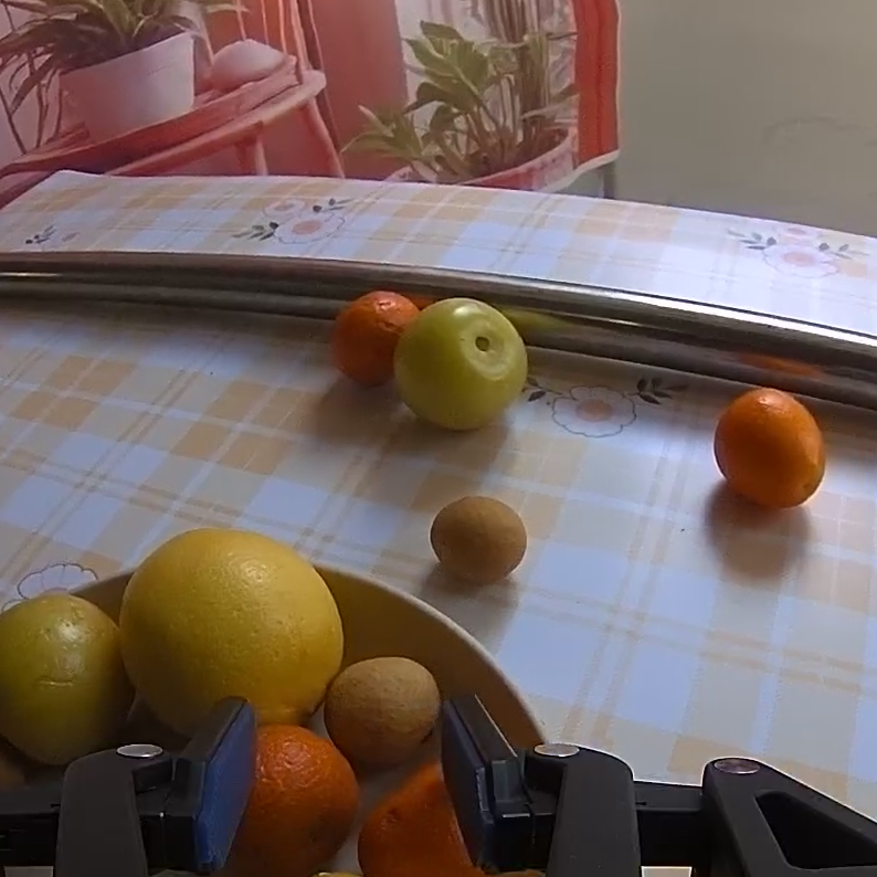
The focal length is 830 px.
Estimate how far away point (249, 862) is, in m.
0.18
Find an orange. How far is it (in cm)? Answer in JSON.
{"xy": [770, 439], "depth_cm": 23.2}
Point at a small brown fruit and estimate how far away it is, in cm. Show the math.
Pixel: (475, 532)
Edges: (446, 506), (512, 571)
Size in the image = √((512 - 446)² + (571 - 506)²) = 93 px
Actual size ≈ 2.8 cm
Distance from the camera = focal length × actual size / size in the image = 830 × 2.8 / 93 = 25.0 cm
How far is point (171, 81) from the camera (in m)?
0.73
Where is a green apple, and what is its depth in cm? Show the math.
Pixel: (463, 358)
Edges: (409, 407), (508, 321)
Size in the image = √((508 - 409)² + (407 - 321)²) = 131 px
Actual size ≈ 4.7 cm
Distance from the camera = focal length × actual size / size in the image = 830 × 4.7 / 131 = 29.8 cm
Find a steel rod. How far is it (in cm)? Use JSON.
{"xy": [831, 363], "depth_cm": 25.9}
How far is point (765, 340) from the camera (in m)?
0.27
